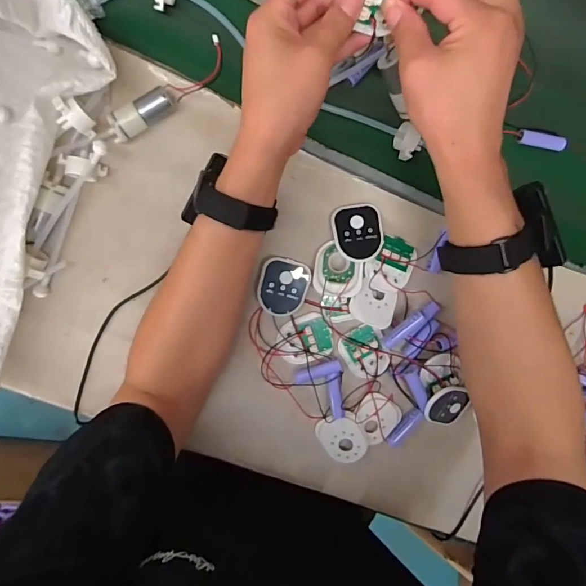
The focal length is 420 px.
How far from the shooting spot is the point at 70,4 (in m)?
0.32

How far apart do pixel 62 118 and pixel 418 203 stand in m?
0.34

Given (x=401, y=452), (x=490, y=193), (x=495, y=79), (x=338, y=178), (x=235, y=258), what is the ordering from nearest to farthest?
(x=495, y=79), (x=490, y=193), (x=235, y=258), (x=338, y=178), (x=401, y=452)

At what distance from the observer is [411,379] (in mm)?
452

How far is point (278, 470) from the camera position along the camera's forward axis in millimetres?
463

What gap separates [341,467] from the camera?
18.90 inches

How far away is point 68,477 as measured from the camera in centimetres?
28.3

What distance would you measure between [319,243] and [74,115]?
0.810 ft

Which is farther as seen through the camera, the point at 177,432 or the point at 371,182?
the point at 371,182

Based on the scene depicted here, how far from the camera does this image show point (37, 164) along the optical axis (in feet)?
1.12

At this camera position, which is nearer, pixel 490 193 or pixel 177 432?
pixel 490 193

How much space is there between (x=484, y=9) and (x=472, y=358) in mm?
249

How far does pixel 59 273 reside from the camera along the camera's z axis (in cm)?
40.8

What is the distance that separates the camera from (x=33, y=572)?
0.23 m

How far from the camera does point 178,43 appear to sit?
16.44 inches

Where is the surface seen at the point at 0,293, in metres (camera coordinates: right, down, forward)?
(-0.252, 0.000, 0.359)

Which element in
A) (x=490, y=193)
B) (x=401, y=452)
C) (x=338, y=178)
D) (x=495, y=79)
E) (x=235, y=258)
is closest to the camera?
(x=495, y=79)

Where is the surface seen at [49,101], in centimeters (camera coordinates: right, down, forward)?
(-20.1, -15.8, 34.1)

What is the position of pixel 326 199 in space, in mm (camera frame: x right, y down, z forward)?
(33, -94, 423)

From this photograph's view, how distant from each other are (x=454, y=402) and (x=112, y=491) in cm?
34.8

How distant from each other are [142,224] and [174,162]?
0.07 metres

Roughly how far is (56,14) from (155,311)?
24.1cm
